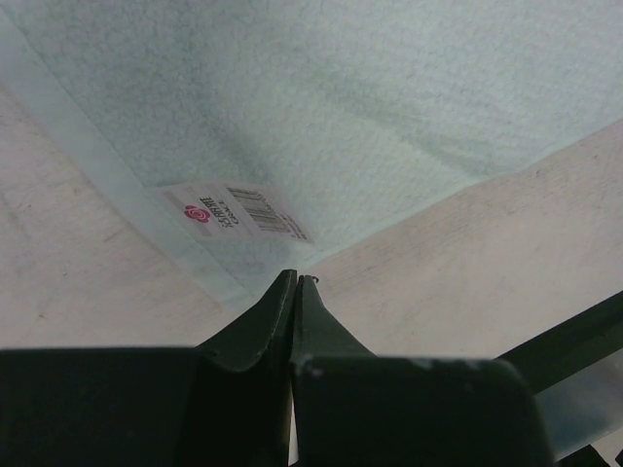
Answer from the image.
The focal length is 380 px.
1. From this vantage point, how far off is pixel (225, 165) (centimeters)? Number only.
13.2
2. From this vantage point, how far off is pixel (33, 59) (centimeters)? Number only.
9.7
3. From this vantage point, how far off is pixel (143, 164) (centimeters)? Number only.
12.2
4. From this vantage point, how far off is pixel (88, 234) (centimeters)? Number only.
13.0
